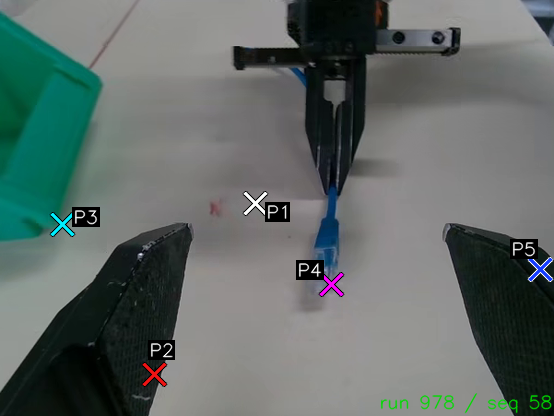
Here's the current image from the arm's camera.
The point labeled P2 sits 7 cm from the camera.
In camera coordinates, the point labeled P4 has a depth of 18 cm.
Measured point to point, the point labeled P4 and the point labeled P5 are 12 cm apart.
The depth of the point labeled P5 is 7 cm.
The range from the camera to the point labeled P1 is 21 cm.
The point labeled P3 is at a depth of 21 cm.
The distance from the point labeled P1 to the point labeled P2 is 14 cm.
